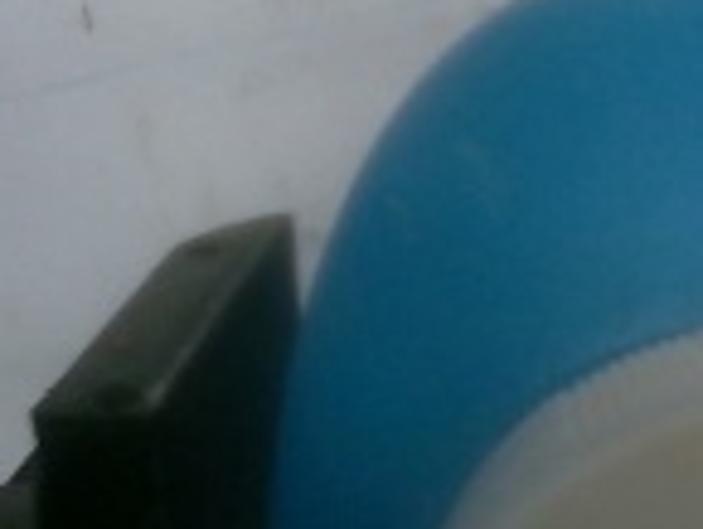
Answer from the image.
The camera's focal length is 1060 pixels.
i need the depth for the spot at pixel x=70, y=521 Maybe 3.4 inches.
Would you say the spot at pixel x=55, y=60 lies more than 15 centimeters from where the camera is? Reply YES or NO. YES
